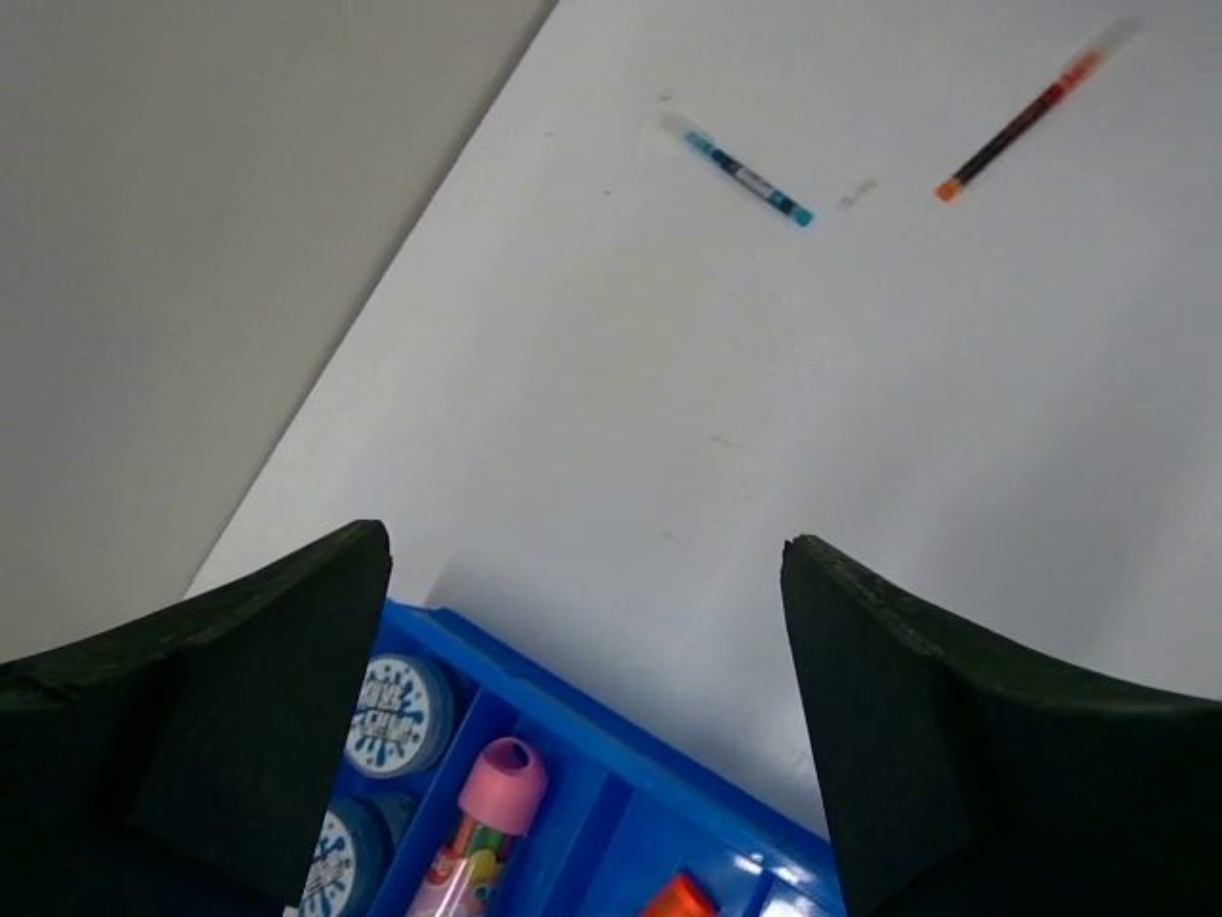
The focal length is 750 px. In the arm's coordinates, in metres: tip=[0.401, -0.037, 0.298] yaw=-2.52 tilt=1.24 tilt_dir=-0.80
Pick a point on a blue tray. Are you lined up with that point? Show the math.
Blue tray: pixel (634, 812)
Spot straight below the gripper: (813, 658)
Offset right in the image ≈ -0.098 m
Offset up in the image ≈ -0.079 m
Image right, in the arm's axes = (cos(yaw), sin(yaw)) = (cos(-2.52), sin(-2.52)) = (-0.813, -0.582)
Image up, in the arm's axes = (-sin(yaw), cos(yaw)) = (0.582, -0.813)
Move = offset right × image right + offset up × image up = -0.098 × (-0.813, -0.582) + (-0.079) × (0.582, -0.813) = (0.034, 0.121) m
Goal = tip + move = (0.401, -0.037) + (0.034, 0.121) = (0.435, 0.084) m
Length of the move = √(0.034² + 0.121²) = 0.126 m
Lined up (within 0.02 m)? 0.126 ≥ 0.02, so no
